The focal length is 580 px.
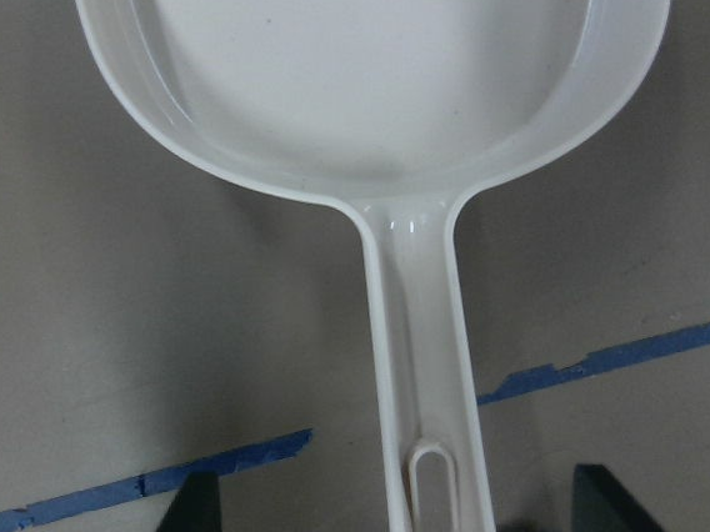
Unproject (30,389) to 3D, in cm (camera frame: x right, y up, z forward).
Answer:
(-14.3, -5.4, 25.2)

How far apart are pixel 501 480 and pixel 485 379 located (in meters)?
0.046

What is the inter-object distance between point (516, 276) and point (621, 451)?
3.64 inches

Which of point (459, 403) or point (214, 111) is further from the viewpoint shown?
point (214, 111)

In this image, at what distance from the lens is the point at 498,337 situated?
26.0cm

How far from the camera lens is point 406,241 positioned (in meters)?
0.191

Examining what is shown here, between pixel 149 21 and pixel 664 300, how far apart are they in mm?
258

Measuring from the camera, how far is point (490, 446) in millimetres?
260

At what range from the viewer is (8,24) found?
25.0 centimetres

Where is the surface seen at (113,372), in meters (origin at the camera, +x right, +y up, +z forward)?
(-0.107, -0.047, 0.253)

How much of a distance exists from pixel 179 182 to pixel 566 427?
0.669 feet

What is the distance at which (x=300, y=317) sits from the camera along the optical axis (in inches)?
10.09

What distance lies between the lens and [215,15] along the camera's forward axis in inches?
9.90

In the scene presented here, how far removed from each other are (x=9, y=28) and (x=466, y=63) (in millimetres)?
200

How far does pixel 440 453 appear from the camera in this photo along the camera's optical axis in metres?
0.182

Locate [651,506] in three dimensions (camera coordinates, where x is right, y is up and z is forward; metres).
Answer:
(0.135, -0.109, 0.263)

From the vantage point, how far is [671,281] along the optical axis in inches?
10.34

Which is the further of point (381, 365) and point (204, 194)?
point (204, 194)

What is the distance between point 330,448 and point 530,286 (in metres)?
0.115

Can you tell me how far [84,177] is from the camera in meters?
0.252
